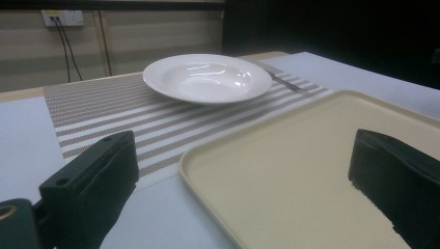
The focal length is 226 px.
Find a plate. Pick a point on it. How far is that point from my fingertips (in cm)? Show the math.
Where the fingertips would meet: at (239, 139), depth: about 11.4 cm
Plate: at (207, 78), depth: about 43.3 cm
Forward = object depth - fingertip depth = 43.3 - 11.4 = 31.9 cm
Right of the fingertips: about -3.5 cm
Down from the fingertips: about -9.6 cm
Distance = sqrt(forward^2 + right^2 + down^2) = sqrt(31.9^2 + (-3.5)^2 + (-9.6)^2) = 33.5 cm
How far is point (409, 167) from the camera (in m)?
0.064
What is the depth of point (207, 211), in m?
0.189
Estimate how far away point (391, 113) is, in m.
0.373
